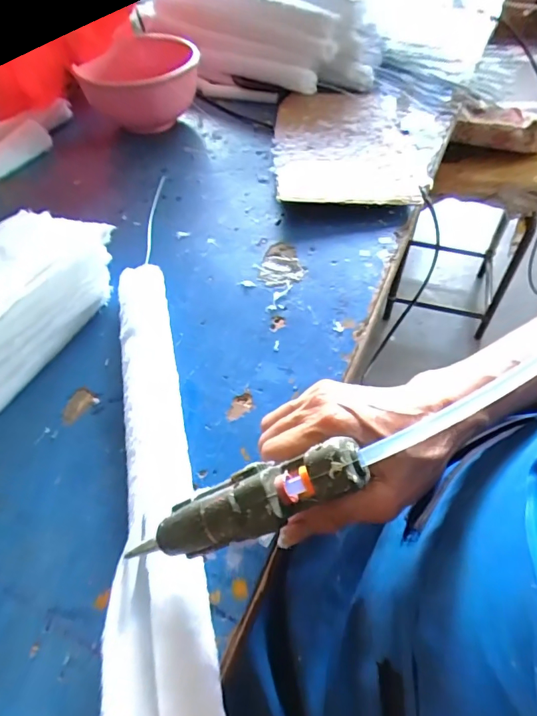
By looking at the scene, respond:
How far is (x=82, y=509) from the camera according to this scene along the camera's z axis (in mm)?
279

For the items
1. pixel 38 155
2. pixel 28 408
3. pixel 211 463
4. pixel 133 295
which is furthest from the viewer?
pixel 38 155

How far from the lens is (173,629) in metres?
0.219

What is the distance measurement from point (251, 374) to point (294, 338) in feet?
0.160

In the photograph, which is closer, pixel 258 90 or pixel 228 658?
pixel 228 658

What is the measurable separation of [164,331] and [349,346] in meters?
0.147

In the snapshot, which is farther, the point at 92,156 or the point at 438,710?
the point at 92,156

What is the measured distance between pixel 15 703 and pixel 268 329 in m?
0.275

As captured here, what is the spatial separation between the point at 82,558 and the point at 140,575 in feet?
0.164

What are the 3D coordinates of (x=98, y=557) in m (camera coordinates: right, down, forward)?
(-0.101, 0.118, 0.261)

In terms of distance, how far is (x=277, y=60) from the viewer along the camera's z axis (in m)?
0.589

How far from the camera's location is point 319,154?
0.506 m

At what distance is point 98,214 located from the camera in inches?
19.05

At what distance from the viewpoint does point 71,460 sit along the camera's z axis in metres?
0.302

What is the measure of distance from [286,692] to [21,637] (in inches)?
7.50

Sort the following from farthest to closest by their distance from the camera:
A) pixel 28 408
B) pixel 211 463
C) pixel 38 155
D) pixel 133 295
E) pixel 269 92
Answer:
pixel 269 92
pixel 38 155
pixel 133 295
pixel 28 408
pixel 211 463

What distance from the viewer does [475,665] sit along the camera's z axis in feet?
0.607

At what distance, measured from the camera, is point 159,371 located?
322 millimetres

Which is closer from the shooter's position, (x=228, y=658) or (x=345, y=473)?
(x=345, y=473)

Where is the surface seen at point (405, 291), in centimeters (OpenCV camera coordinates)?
(41.7, -20.4, 134.1)

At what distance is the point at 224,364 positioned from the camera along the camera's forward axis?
1.135 feet

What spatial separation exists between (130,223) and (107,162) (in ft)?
0.455

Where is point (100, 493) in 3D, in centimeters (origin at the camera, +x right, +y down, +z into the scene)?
(-11.0, 8.8, 28.6)
